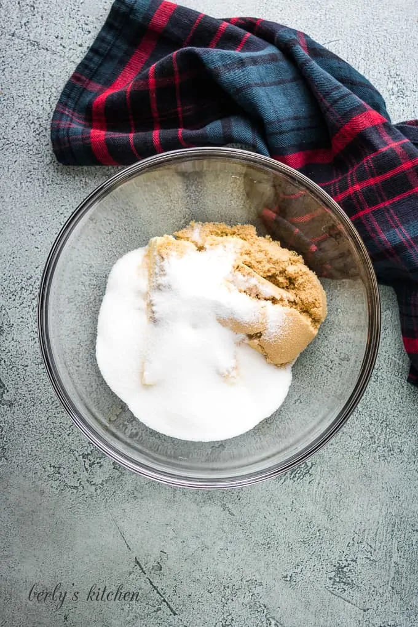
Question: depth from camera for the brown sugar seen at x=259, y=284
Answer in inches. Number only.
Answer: 15.1

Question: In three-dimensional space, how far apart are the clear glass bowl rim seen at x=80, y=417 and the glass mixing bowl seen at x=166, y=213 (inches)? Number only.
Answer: 6.0

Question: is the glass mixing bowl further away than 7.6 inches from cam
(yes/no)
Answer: yes

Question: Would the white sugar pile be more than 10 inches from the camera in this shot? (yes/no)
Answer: yes

